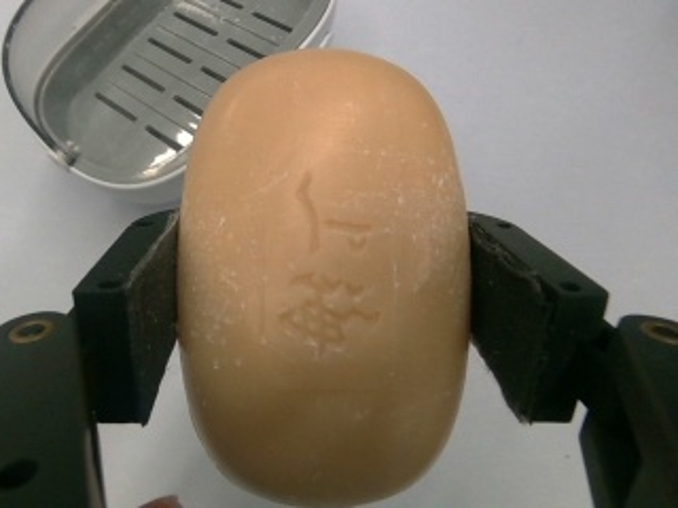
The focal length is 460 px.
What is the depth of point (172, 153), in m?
0.172
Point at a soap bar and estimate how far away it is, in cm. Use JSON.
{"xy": [325, 274], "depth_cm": 7.7}
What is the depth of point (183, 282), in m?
0.088
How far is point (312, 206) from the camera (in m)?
0.078
